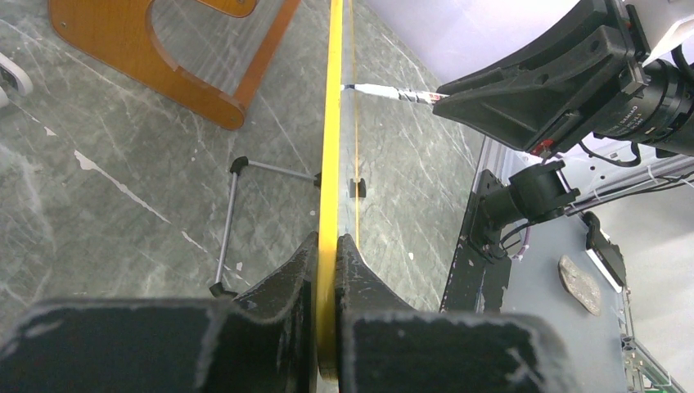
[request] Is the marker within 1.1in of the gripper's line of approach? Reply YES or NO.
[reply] NO
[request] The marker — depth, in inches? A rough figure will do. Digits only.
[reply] 11
